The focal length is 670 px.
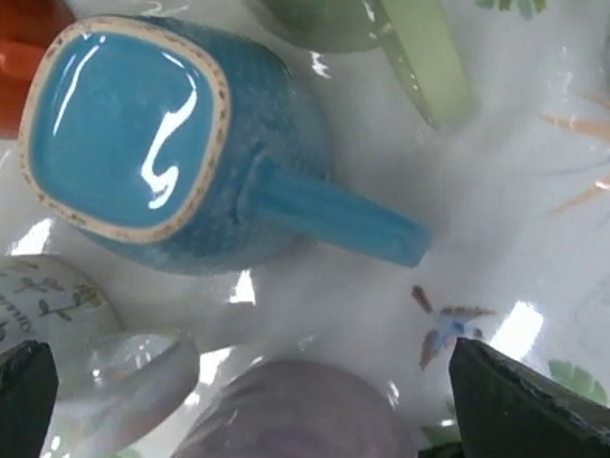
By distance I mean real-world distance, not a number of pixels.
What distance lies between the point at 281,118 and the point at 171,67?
38 mm

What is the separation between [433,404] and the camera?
25.2 cm

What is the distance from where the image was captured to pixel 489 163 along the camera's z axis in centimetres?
24.7

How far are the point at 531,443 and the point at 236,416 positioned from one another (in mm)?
116

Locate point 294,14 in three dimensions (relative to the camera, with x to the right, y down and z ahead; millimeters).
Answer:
(-4, -67, 215)

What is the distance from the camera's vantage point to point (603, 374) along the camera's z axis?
0.801ft

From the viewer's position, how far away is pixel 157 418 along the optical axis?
19.1cm

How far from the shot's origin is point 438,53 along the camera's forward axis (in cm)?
19.3

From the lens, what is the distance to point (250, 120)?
16.2 centimetres

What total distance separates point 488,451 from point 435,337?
12.6 centimetres

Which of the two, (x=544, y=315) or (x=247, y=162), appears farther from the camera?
(x=544, y=315)

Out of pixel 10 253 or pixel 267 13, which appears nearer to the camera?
pixel 267 13

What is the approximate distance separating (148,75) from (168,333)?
4.99 inches

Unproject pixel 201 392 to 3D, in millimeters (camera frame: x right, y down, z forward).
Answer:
(-42, 65, 264)

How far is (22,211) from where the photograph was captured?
0.272 m

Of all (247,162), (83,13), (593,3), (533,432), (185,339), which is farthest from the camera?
(83,13)

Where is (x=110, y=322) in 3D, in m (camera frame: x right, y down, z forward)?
(-0.076, 0.037, 0.258)

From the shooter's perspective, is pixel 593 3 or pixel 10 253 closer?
pixel 593 3

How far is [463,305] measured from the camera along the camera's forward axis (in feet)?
0.819

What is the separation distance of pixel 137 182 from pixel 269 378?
0.361 feet

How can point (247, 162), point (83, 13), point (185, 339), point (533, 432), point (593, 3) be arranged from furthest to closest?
point (83, 13) → point (593, 3) → point (185, 339) → point (247, 162) → point (533, 432)

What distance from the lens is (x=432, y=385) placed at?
252 mm

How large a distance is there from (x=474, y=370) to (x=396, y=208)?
12.2 centimetres
